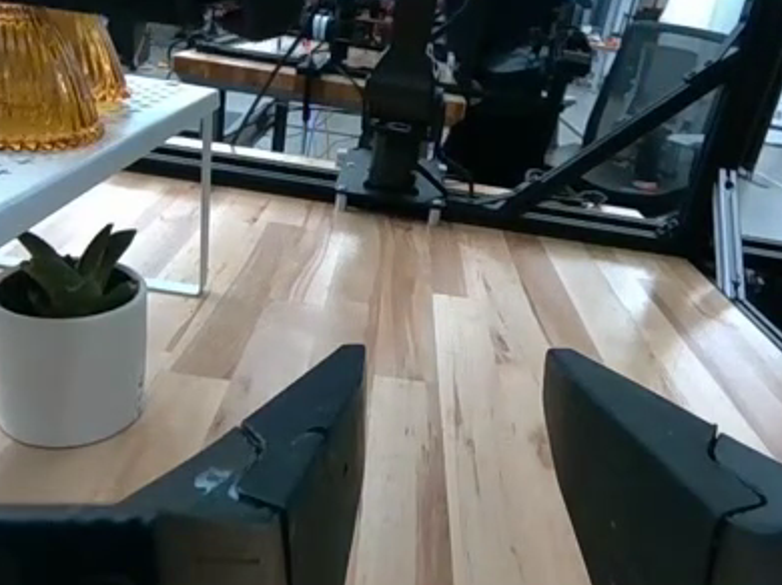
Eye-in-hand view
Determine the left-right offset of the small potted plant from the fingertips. 0.18 m to the left.
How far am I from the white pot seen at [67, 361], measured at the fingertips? 0.27 m.
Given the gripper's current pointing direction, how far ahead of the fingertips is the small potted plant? 0.20 m.
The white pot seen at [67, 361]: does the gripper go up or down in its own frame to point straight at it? Down.
